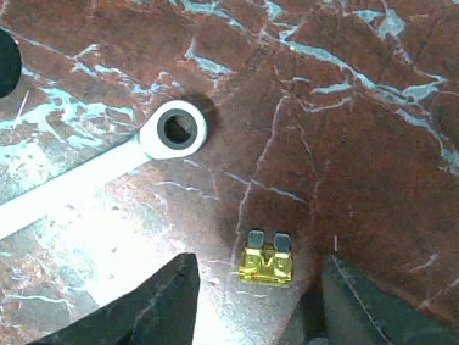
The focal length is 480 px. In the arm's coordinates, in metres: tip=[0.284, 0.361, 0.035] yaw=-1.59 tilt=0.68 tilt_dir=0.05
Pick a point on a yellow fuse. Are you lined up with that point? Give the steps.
Yellow fuse: pixel (266, 262)
Going straight down, the gripper lands at: (250, 244)
Offset right in the picture ≈ 0.005 m
Offset up in the picture ≈ -0.006 m
Picture right, in the arm's axes = (cos(yaw), sin(yaw)) = (cos(-1.59), sin(-1.59)) = (-0.019, -1.000)
Picture up, in the arm's axes = (-sin(yaw), cos(yaw)) = (1.000, -0.019)
Move = offset right × picture right + offset up × picture up = 0.005 × (-0.019, -1.000) + (-0.006) × (1.000, -0.019) = (-0.006, -0.005) m
Goal = tip + move = (0.284, 0.361) + (-0.006, -0.005) = (0.278, 0.356) m
Length of the move = √((-0.006)² + (-0.005)²) = 0.008 m
Lined up (within 0.02 m)? 0.008 < 0.02, so yes
